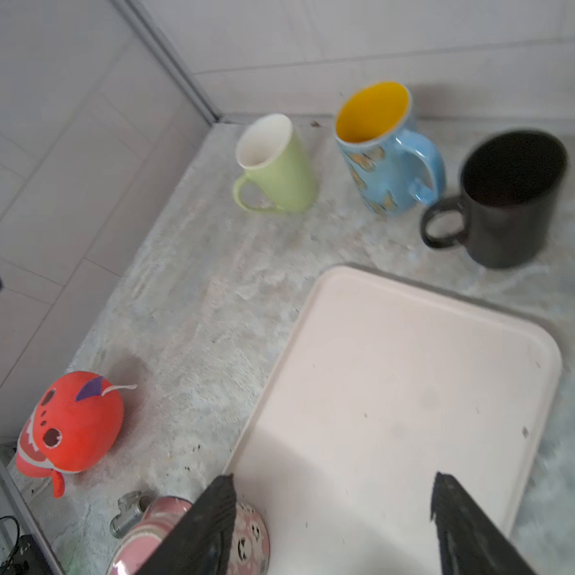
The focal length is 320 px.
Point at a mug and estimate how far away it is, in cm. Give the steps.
Location: (388, 152)
Opposite edges: (349, 170), (421, 135)
Size in pixels = √((421 − 349)² + (170 − 135)²) = 80 px
True size ≈ 8.3 cm
Distance = focal length × true size / size in pixels = 320 × 8.3 / 80 = 33.2 cm
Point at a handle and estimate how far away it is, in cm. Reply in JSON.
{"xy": [449, 204], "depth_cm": 30.4}
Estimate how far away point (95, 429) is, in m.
0.411
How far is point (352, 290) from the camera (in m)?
0.400
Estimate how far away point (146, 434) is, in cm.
45.2
